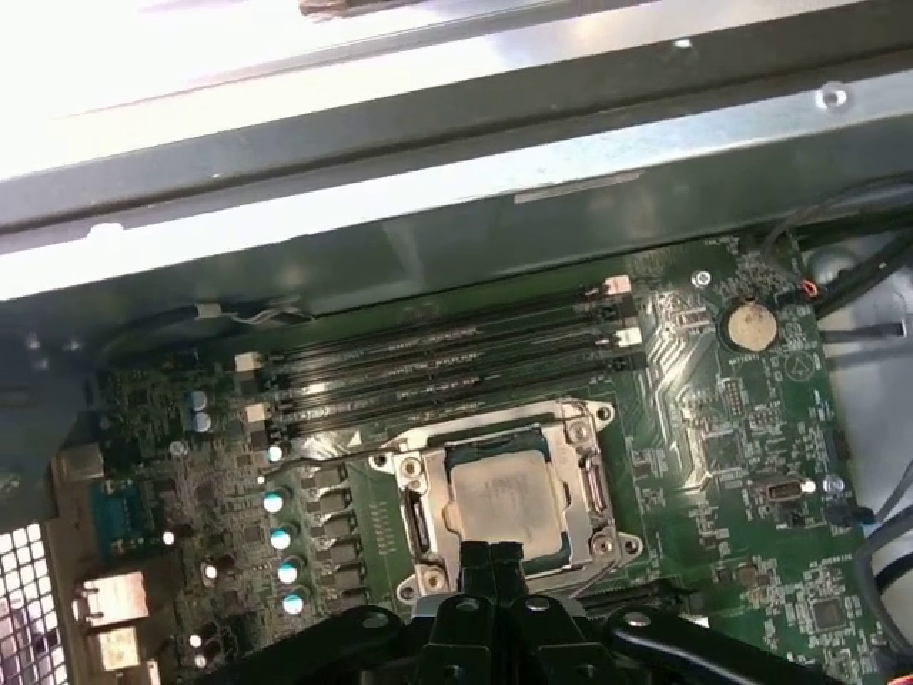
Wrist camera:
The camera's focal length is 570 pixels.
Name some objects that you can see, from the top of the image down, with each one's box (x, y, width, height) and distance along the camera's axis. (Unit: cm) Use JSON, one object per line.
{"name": "black cable", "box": [760, 173, 153, 110], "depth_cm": 23.7}
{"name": "black cable", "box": [793, 206, 120, 47], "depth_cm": 24.9}
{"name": "black cable", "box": [813, 228, 100, 90], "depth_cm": 24.1}
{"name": "green motherboard", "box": [93, 237, 787, 447], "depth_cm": 23.4}
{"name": "black cable", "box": [96, 305, 104, 59], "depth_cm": 17.9}
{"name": "black cable", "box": [820, 323, 86, 21], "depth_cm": 24.9}
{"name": "blue capacitor", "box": [187, 390, 21, 22], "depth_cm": 22.8}
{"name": "silver computer processor", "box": [372, 398, 271, 204], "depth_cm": 22.5}
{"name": "blue capacitor", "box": [191, 412, 22, 22], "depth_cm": 22.7}
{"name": "blue capacitor", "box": [262, 489, 25, 26], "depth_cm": 22.6}
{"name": "black cable", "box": [853, 505, 60, 151], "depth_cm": 20.0}
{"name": "blue capacitor", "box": [270, 525, 25, 26], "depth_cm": 22.5}
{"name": "blue capacitor", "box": [282, 592, 23, 23], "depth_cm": 22.4}

